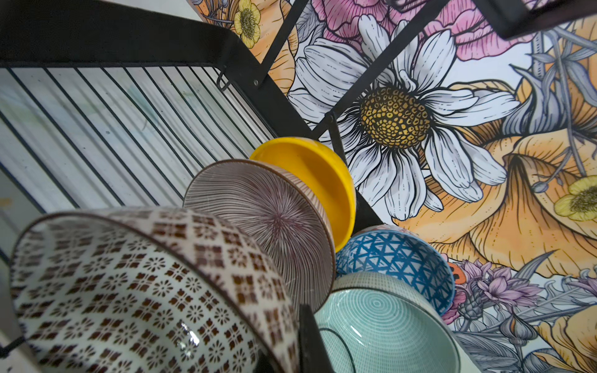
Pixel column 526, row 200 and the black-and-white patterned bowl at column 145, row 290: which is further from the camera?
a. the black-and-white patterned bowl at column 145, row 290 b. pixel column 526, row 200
b.
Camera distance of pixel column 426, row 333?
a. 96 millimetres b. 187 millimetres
b.
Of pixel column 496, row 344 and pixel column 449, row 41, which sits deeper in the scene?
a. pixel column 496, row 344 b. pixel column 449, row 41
a.
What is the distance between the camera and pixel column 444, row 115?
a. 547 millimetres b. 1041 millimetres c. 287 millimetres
c.
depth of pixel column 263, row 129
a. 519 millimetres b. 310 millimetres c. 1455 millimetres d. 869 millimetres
b.
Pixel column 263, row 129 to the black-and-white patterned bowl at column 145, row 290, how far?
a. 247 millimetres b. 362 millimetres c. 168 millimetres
a.
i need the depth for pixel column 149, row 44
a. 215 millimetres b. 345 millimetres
a.
